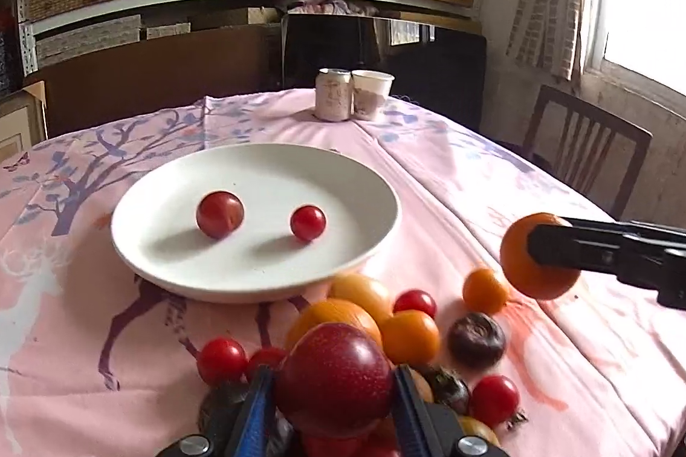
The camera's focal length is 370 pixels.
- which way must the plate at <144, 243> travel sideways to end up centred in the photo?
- Right
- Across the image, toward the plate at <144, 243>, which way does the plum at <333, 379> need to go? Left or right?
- Left
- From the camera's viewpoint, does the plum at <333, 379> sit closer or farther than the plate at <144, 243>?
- Closer
